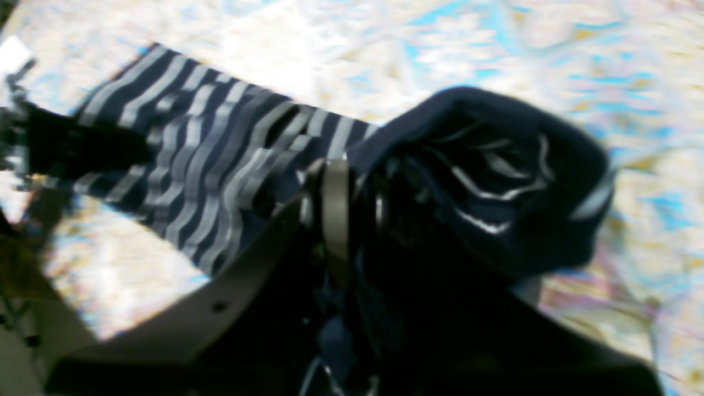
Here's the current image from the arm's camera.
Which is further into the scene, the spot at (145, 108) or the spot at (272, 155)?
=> spot at (145, 108)
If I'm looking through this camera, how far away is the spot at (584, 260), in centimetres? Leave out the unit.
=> 20.5
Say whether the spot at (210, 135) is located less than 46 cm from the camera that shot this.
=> yes
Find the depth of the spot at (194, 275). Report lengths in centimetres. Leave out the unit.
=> 28.3
